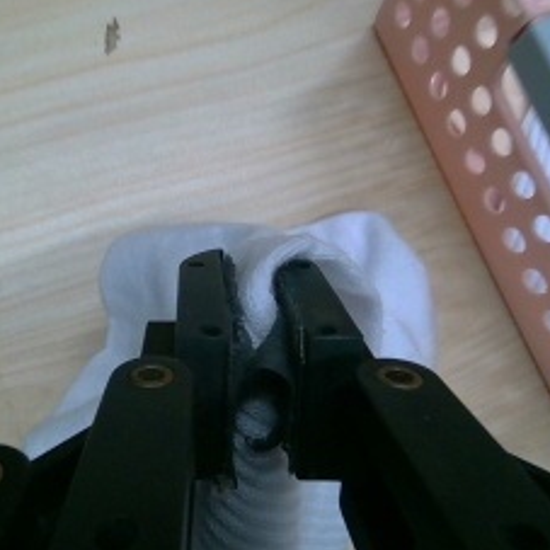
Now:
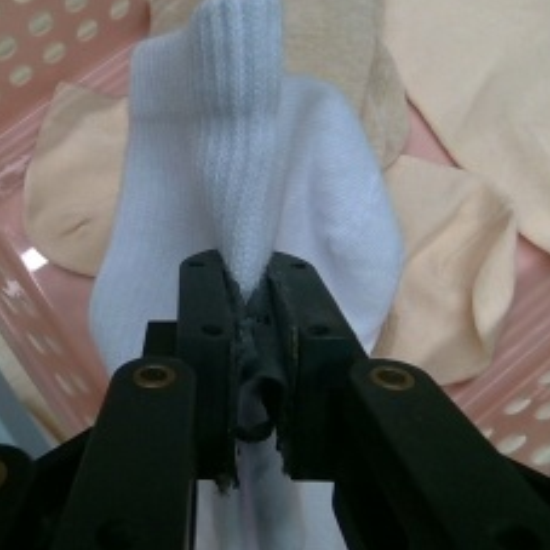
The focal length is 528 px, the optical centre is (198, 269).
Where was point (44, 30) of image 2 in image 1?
out of view
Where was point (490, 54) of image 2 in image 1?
out of view
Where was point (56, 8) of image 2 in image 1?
out of view
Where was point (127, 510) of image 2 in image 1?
on the gripper
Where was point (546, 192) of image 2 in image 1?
out of view
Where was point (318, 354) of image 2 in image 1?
on the gripper
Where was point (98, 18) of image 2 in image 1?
out of view
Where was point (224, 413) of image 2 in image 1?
on the gripper
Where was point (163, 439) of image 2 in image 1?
on the gripper
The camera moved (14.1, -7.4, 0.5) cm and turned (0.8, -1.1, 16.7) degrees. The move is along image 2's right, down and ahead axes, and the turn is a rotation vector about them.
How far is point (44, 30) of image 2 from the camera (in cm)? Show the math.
Same point in image 1: out of view, so can't triangulate
Depth ≈ 18.4 cm
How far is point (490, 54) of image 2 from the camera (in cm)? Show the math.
Same point in image 1: out of view, so can't triangulate
Depth ≈ 20.8 cm
